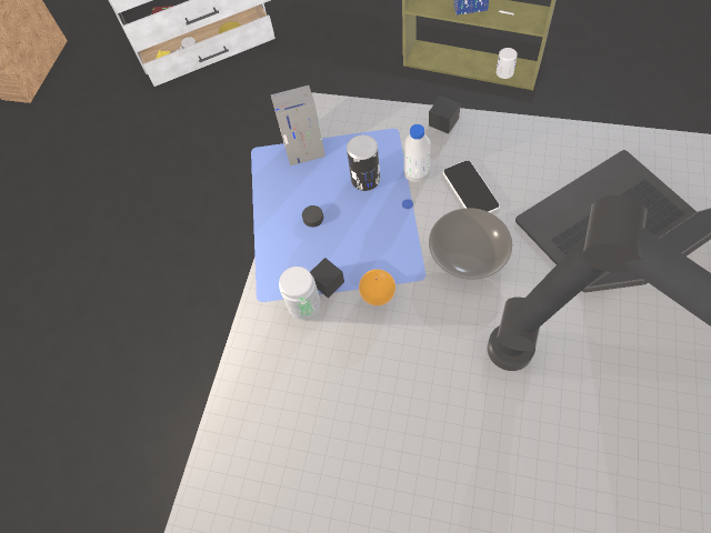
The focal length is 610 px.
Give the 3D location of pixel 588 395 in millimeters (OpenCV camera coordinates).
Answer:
(429, 239, 1130)

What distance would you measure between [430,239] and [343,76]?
5.512 feet

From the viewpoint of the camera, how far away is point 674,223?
1271 mm

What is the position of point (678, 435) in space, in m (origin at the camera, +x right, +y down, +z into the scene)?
(0.571, 0.300, 1.084)

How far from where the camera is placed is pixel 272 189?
1.409 metres

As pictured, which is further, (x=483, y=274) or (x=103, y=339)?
(x=103, y=339)

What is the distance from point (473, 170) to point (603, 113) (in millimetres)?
1417

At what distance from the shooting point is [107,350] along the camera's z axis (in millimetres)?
2185

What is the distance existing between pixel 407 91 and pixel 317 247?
1537mm

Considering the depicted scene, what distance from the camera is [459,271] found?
1.263m

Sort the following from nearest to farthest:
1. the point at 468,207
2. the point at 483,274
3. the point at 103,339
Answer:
the point at 483,274, the point at 468,207, the point at 103,339

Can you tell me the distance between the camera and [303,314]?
4.007ft

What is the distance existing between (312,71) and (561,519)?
2.223 metres

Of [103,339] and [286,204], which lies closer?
[286,204]

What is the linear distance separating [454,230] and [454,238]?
0.65 inches

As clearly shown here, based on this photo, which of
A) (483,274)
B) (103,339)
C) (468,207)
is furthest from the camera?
(103,339)

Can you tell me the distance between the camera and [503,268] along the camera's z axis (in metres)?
1.267

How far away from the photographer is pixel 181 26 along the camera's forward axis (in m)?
2.487

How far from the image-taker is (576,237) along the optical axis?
50.13 inches

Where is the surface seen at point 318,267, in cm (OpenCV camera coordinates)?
(-7.6, 0.1, 124.6)

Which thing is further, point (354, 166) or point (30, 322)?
point (30, 322)

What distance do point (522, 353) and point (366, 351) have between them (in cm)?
29.8

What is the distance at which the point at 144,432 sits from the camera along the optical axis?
203.3 centimetres
